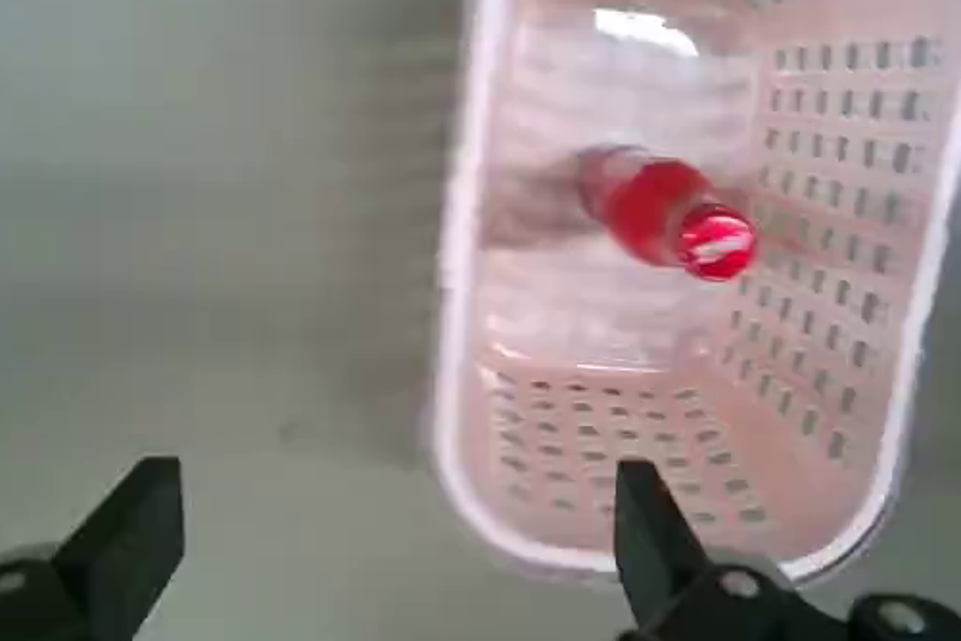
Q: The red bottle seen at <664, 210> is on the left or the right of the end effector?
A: right
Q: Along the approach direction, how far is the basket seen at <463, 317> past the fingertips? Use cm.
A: 14.8 cm
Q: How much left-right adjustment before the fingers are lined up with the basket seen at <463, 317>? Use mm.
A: 14 mm to the right
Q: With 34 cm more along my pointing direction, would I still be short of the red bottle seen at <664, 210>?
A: no
